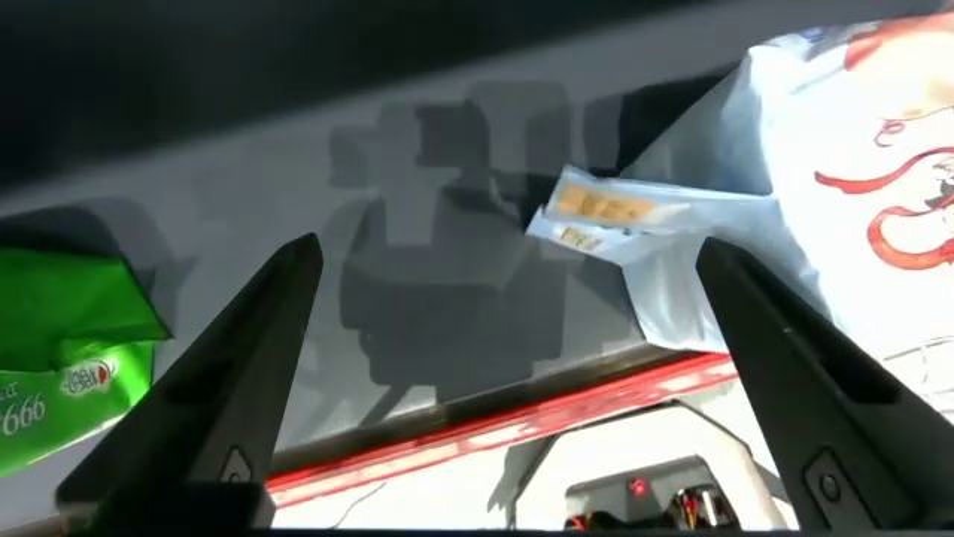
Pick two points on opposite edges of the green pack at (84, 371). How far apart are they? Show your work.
Real span ≈ 6.5 cm
Edge pixels: (84, 257), (84, 436)
Apparent span = 436 − 257 = 179 px
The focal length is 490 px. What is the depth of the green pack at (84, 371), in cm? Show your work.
Depth = focal length × real span ÷ apparent span = 490 × 6.5 ÷ 179 = 17.8 cm
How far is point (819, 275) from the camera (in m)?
0.100
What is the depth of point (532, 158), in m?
0.219
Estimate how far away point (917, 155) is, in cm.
9.8
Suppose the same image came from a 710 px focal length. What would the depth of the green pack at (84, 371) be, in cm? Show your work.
Depth = focal length × real span ÷ apparent span = 710 × 6.5 ÷ 179 = 25.8 cm
